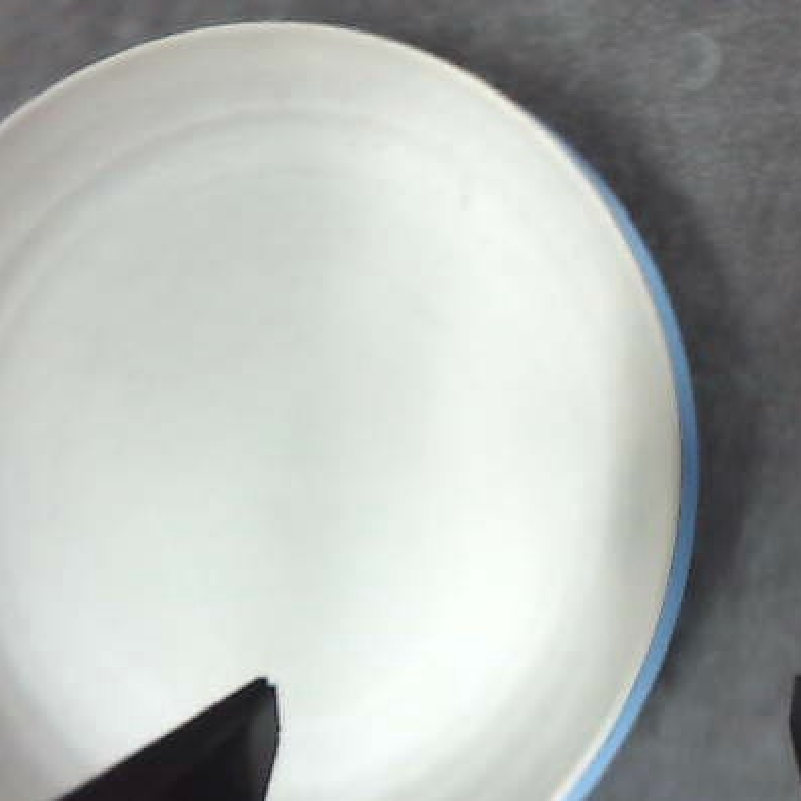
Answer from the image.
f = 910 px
Suppose the picture is shown in a mirror. Does the blue plate near [678, 468] then appear on the left?
A: yes
B: no
A
If you covered the half of the photo that doesn't show the part of the white plate near [275, 446], which half would stay visible, left or right?
A: left
B: right
A
Moving sideways at a steady speed, the blue plate near [678, 468] would exit the picture quickest by heading which way, left or right?
A: right
B: left
A
